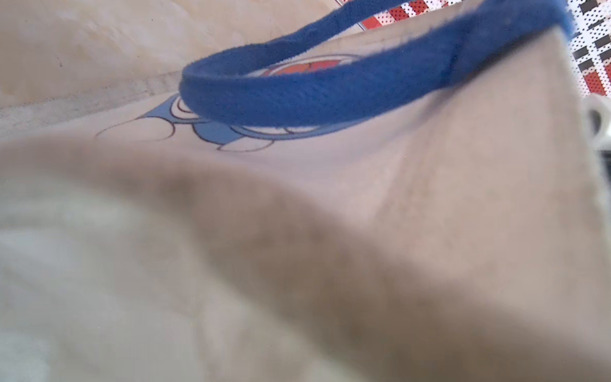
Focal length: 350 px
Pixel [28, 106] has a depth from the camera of 24.0 centimeters.
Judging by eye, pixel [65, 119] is 24.8 centimeters from the camera.
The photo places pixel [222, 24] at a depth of 37.3 centimeters.
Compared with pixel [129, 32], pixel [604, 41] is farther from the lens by 25.9 centimeters.
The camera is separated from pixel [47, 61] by 25.7 centimeters.
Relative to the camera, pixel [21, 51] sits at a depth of 24.9 centimeters.
